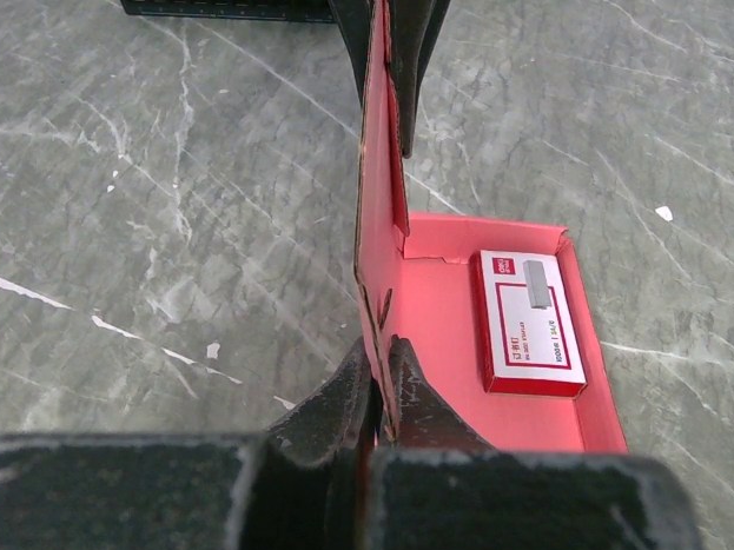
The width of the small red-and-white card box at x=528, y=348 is 0.04 m.
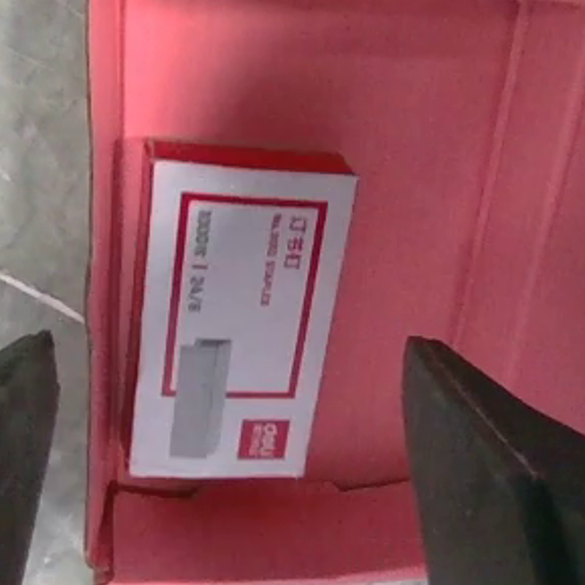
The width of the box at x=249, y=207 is 0.04 m.
